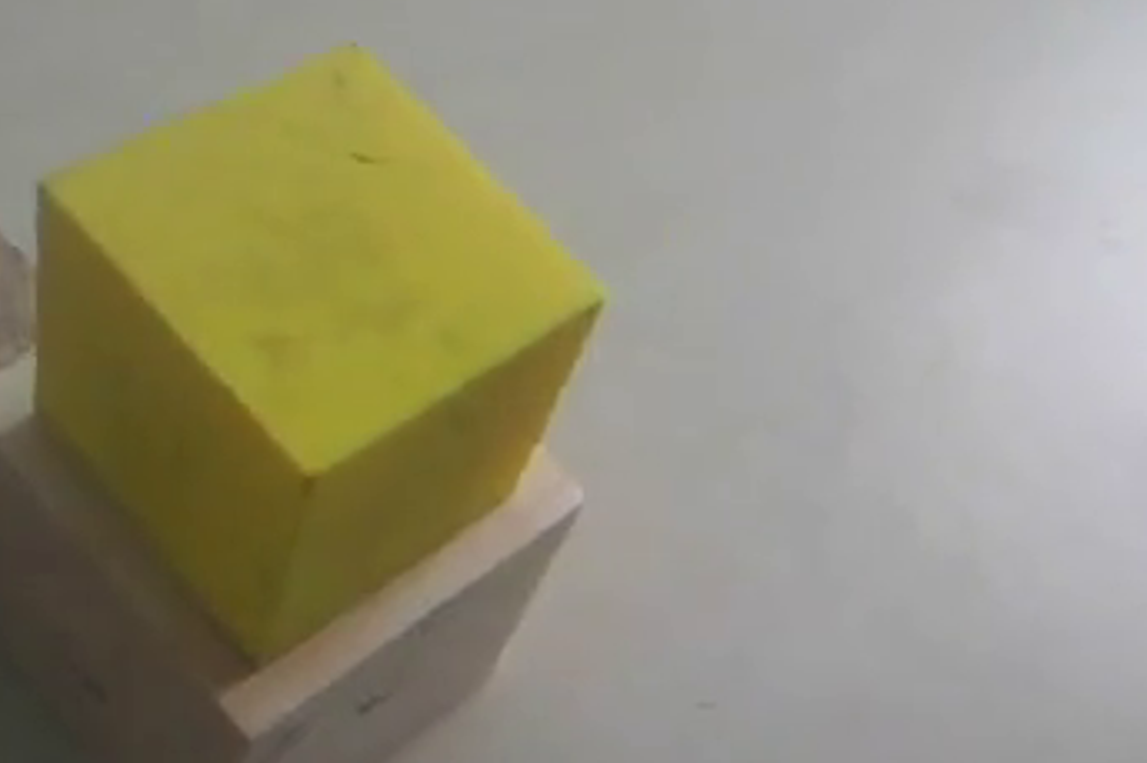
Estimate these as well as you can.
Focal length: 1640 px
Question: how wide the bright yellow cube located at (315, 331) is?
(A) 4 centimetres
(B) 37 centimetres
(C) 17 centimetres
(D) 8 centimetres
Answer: D

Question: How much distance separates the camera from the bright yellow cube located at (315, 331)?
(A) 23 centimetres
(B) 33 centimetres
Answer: A

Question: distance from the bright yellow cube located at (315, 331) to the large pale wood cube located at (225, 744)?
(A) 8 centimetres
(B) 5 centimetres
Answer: A

